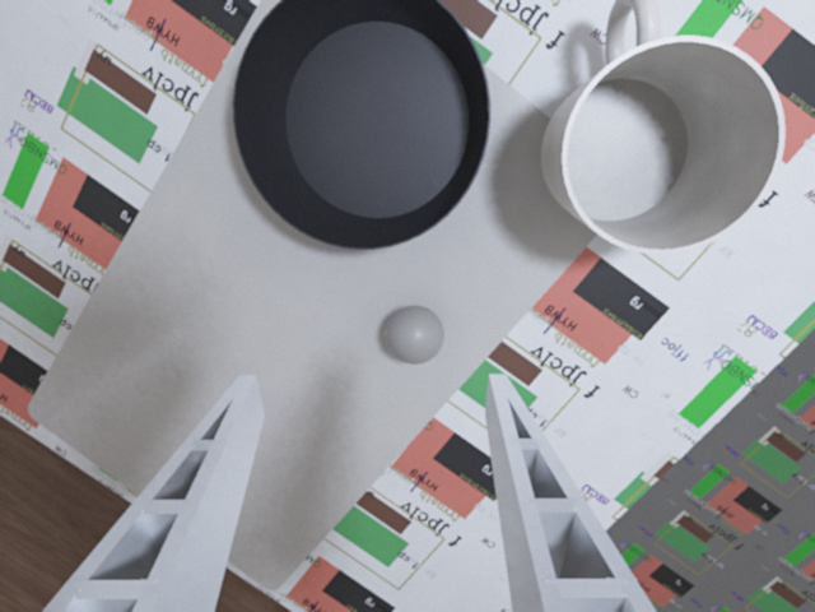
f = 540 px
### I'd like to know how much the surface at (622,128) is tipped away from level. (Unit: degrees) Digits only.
0

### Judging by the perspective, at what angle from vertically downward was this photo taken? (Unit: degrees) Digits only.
17

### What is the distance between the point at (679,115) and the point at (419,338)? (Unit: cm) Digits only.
20.6

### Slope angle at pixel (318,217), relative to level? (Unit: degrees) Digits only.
72

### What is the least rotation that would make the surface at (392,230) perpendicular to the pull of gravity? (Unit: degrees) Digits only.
72

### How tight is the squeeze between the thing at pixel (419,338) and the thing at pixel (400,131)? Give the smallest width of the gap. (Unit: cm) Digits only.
4.8

